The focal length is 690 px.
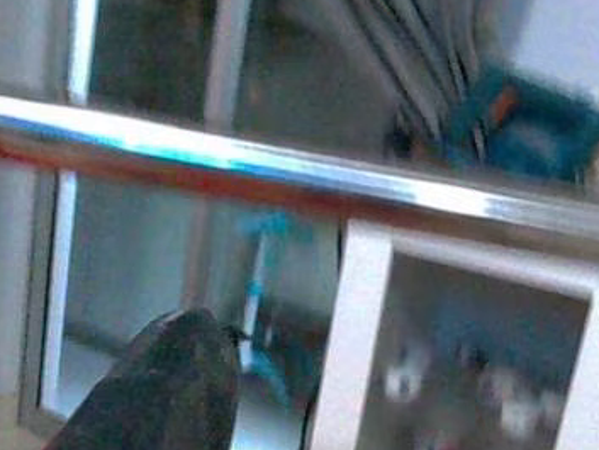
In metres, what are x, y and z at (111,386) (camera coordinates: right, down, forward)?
(-0.020, 0.018, 0.077)

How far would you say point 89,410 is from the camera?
2.88 inches

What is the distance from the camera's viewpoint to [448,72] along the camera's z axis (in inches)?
52.51

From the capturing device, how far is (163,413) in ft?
0.24

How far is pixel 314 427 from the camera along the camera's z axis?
0.84 metres

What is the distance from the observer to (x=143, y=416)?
0.07 m

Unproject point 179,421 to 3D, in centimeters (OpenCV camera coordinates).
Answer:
(-1.3, 2.1, 7.5)

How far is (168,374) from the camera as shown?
0.08 m

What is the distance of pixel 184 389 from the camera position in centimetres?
7.8

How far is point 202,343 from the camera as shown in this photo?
3.42 inches

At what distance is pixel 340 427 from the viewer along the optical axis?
2.705ft
